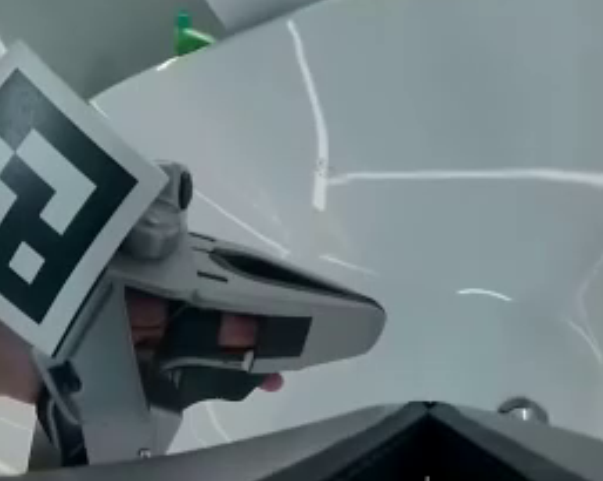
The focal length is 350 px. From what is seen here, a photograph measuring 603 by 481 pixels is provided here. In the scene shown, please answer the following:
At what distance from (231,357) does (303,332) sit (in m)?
0.032

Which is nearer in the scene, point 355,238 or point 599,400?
point 599,400

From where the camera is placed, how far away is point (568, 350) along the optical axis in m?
0.305

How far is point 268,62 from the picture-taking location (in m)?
0.445

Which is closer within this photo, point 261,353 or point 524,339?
point 261,353

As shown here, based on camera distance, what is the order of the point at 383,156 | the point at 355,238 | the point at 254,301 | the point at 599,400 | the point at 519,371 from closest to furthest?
the point at 254,301 < the point at 599,400 < the point at 519,371 < the point at 383,156 < the point at 355,238

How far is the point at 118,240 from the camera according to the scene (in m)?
0.103

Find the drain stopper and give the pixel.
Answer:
(519, 409)

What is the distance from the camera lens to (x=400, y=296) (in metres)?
0.484

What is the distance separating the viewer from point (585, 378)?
0.282 metres

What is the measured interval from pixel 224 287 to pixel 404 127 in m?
0.320

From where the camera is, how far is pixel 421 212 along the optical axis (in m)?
0.435

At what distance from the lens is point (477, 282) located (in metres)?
0.402

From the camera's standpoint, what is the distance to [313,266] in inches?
24.07

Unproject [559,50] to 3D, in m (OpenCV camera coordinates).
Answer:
(0.195, -0.158, 0.210)

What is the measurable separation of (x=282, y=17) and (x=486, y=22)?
245 mm

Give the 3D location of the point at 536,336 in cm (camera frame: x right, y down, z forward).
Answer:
(26.3, 11.7, 34.0)

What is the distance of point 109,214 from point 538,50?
0.310 metres
